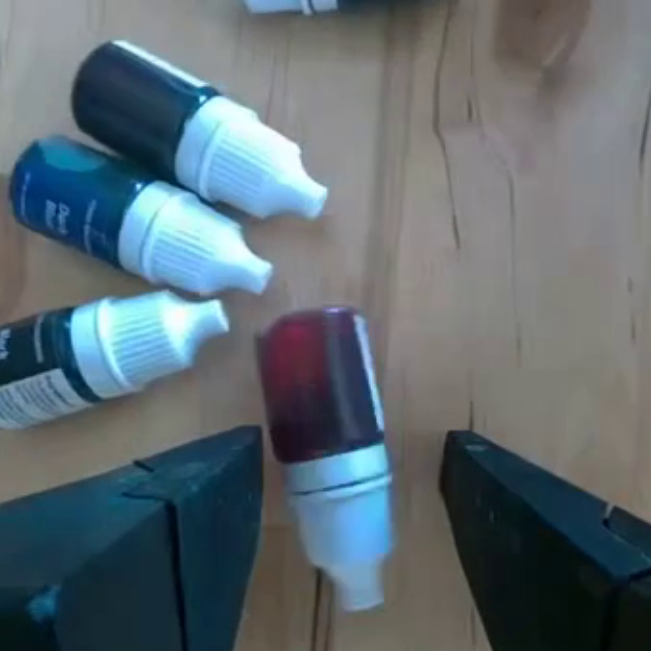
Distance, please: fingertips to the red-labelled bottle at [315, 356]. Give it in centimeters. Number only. 2
